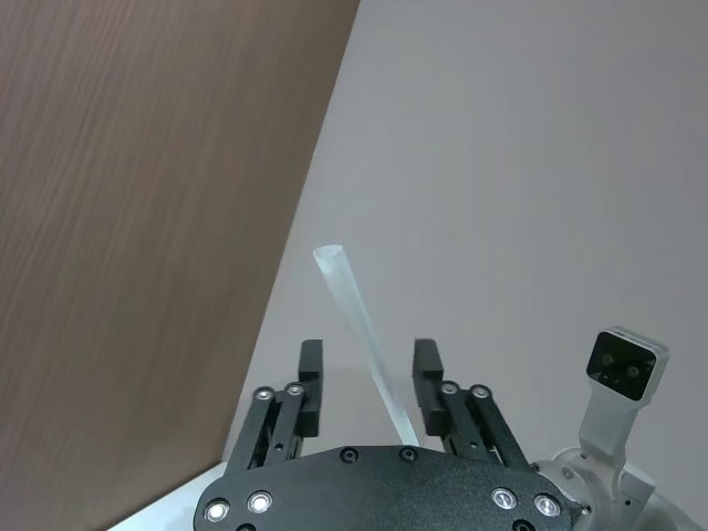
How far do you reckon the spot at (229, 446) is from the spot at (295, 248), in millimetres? roughly 386 mm
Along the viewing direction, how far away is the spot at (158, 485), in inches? The spot at (158, 485) sits about 24.4 in away.
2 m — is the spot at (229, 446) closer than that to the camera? Yes.
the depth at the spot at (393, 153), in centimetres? Maybe 76.6 cm.
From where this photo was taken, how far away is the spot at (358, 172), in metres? It's 0.779 m away.
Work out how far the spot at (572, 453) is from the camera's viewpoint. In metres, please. Around 0.368 m.
